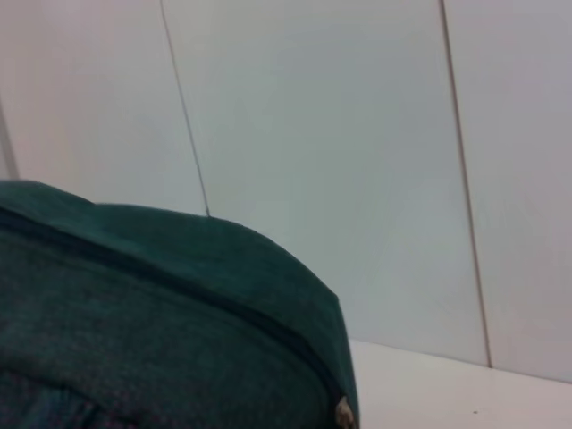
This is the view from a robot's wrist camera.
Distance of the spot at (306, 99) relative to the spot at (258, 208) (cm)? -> Approximately 15.0 cm.
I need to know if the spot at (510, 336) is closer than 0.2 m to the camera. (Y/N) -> N
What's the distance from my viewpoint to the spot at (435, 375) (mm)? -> Somewhere near 477 mm.
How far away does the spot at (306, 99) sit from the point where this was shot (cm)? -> Its depth is about 51.5 cm.
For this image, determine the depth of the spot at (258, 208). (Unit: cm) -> About 61.1 cm.
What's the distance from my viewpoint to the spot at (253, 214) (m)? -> About 0.619 m from the camera.
